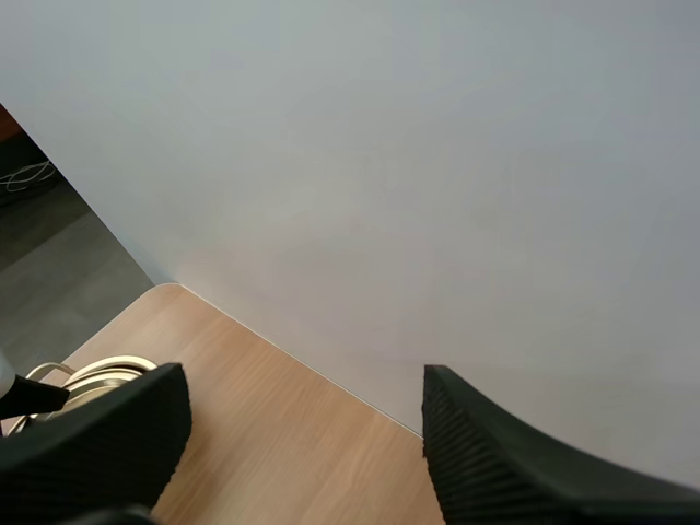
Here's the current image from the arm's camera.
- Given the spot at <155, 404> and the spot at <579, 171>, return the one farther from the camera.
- The spot at <579, 171>.
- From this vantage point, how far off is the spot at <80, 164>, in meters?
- 0.532 m.
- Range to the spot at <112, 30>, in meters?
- 0.275 m.
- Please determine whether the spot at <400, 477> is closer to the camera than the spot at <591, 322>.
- No.
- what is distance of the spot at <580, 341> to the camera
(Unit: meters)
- 0.214 m.
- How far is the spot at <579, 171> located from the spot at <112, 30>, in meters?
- 0.295 m.
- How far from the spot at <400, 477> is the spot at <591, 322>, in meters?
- 0.322 m.
